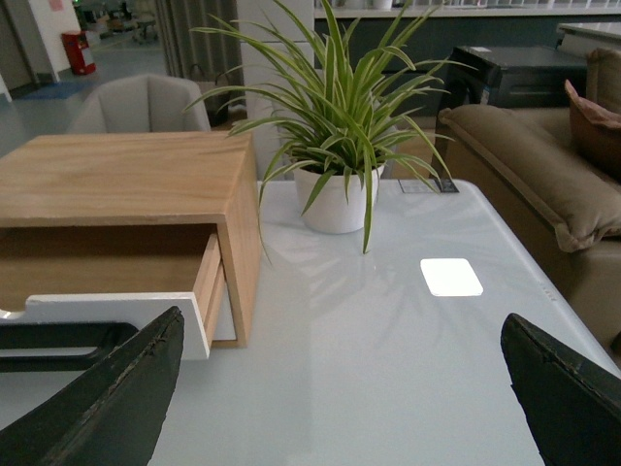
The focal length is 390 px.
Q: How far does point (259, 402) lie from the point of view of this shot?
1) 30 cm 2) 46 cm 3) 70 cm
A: 2) 46 cm
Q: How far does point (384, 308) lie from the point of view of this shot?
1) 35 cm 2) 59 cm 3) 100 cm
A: 2) 59 cm
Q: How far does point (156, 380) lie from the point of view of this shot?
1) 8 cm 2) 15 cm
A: 1) 8 cm
